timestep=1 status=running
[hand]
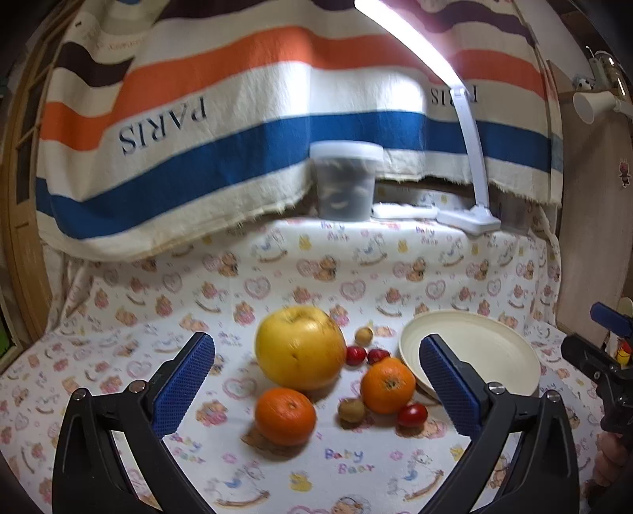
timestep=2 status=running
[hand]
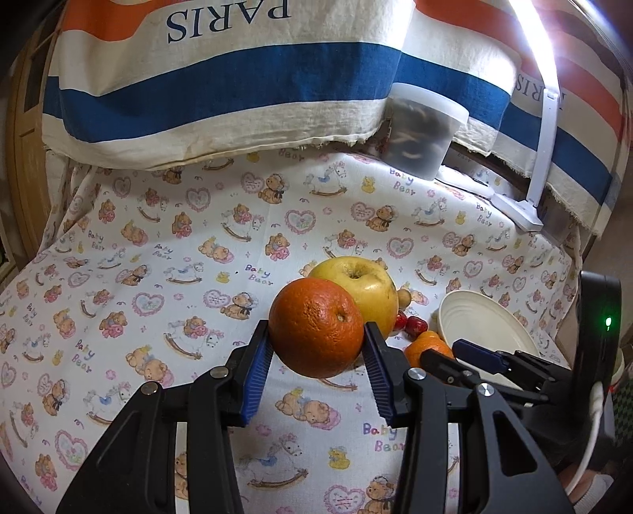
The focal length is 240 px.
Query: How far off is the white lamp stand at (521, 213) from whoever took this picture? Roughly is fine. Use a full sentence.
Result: The estimated depth of the white lamp stand at (521, 213) from the camera is 26 centimetres.
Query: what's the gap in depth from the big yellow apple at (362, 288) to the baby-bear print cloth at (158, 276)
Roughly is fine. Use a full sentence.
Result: Relative to the big yellow apple at (362, 288), the baby-bear print cloth at (158, 276) is further back by 5 centimetres.
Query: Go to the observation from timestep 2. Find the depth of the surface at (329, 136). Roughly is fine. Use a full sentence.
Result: The surface at (329, 136) sits 22 centimetres from the camera.
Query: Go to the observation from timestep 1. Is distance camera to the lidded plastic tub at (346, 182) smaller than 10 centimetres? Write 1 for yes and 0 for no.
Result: 0
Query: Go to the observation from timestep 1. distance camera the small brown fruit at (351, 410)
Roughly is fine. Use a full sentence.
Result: By my estimate, the small brown fruit at (351, 410) is 18 centimetres from the camera.
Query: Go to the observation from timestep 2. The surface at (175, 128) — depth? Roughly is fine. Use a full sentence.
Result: The depth at the surface at (175, 128) is 18 centimetres.
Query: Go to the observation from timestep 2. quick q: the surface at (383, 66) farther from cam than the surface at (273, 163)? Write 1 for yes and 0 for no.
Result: 0
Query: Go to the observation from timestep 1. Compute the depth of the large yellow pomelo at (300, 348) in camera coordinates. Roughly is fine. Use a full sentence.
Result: Along the camera's viewing axis, the large yellow pomelo at (300, 348) is 20 centimetres out.
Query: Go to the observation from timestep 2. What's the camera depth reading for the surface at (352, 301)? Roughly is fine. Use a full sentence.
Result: The z-distance from the camera to the surface at (352, 301) is 12 centimetres.
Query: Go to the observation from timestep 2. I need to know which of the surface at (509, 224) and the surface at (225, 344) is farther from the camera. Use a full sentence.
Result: Given the surface at (509, 224) and the surface at (225, 344), the farther one from the lens is the surface at (509, 224).
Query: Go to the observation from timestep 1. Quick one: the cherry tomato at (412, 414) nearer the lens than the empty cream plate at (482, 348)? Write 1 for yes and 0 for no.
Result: 1
